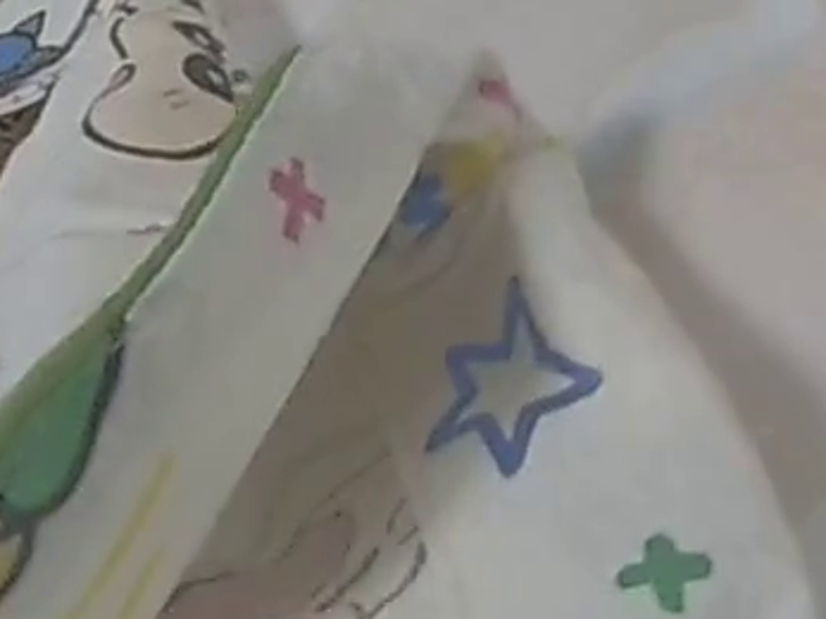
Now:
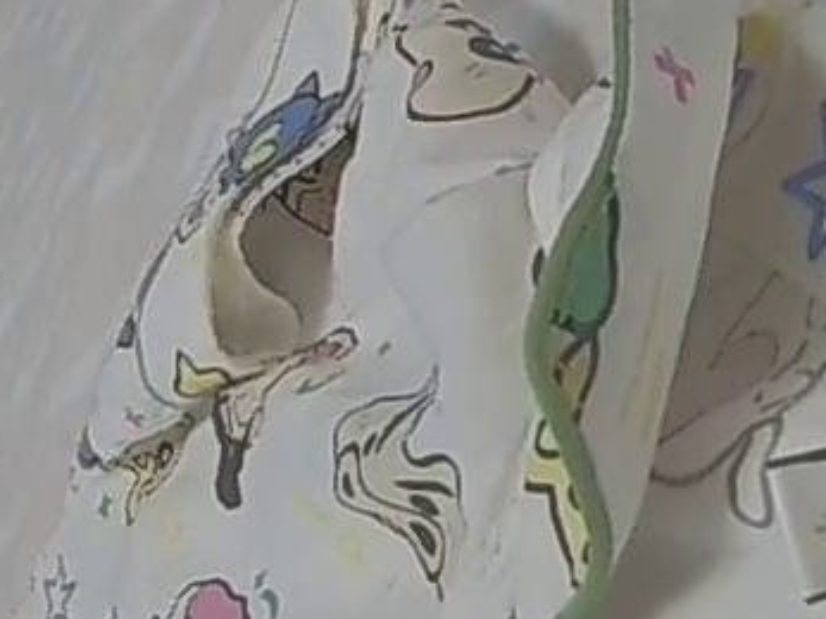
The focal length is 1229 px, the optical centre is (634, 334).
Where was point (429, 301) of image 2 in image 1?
[16, 360]
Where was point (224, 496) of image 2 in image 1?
out of view
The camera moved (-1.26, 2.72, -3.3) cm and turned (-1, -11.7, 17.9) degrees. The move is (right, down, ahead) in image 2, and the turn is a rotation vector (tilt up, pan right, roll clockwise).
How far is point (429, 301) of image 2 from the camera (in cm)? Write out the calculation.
Same point in image 1: (16, 360)
Lens distortion: too large to triangulate
Estimated depth: about 20.5 cm
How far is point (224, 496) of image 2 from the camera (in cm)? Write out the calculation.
Same point in image 1: out of view, so can't triangulate
Estimated depth: about 29.7 cm
